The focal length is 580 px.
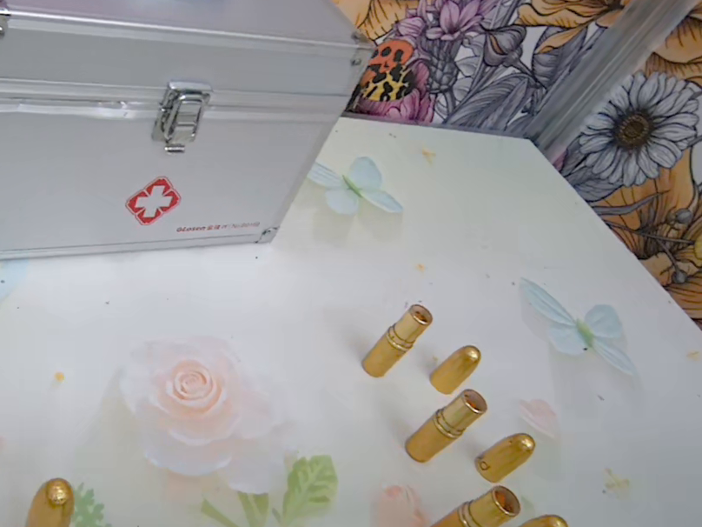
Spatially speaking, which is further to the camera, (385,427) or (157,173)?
(385,427)

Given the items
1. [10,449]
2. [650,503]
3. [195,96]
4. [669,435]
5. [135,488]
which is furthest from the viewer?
[669,435]

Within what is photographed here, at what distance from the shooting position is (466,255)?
65.2 centimetres

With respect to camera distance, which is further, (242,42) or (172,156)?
(172,156)

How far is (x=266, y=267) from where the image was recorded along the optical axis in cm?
49.3

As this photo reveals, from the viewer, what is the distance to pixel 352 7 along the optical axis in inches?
27.10

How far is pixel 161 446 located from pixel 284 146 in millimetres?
218

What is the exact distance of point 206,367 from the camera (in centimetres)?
39.1

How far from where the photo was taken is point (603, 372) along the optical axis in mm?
616

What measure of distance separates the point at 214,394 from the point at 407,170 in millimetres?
401

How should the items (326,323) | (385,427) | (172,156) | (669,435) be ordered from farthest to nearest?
(669,435) > (326,323) > (385,427) > (172,156)

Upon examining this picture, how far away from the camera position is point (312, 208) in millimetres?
582

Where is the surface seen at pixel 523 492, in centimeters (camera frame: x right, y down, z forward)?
(11.3, 15.2, 46.3)

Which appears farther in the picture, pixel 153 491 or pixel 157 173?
pixel 157 173

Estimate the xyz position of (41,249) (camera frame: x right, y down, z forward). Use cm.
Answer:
(-20.9, -1.3, 36.7)

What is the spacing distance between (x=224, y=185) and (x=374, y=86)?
15.48 inches

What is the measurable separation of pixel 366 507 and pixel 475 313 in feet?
0.81

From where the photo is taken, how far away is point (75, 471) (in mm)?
292

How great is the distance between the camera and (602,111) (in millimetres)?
931

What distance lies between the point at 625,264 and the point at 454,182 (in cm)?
19.8

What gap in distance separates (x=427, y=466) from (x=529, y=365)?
17.3cm

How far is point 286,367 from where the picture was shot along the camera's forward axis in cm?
42.9

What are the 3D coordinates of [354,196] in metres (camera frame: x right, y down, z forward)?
(-0.004, -0.062, 0.631)
